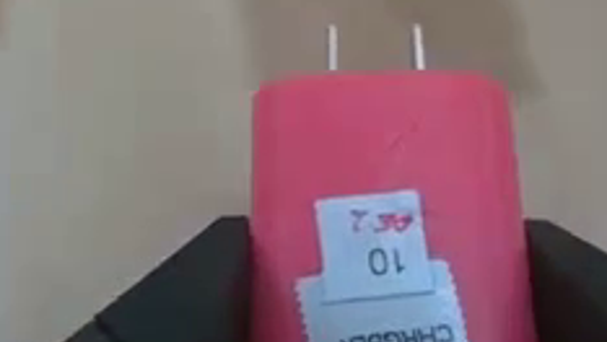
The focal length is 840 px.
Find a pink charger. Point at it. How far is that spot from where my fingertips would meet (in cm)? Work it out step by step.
Where the fingertips would meet: pixel (383, 249), depth ~ 10.9 cm
Pink charger: pixel (390, 299), depth ~ 8.9 cm
Forward = object depth - fingertip depth = 8.9 - 10.9 = -2.0 cm
Right of the fingertips ~ -0.1 cm
Down from the fingertips ~ 0.2 cm
Total distance = sqrt(forward**2 + right**2 + down**2) = sqrt((-2.0)**2 + (-0.1)**2 + 0.2**2) = 2.0 cm
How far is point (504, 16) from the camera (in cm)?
14.5
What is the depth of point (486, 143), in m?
0.098
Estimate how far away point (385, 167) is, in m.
0.095
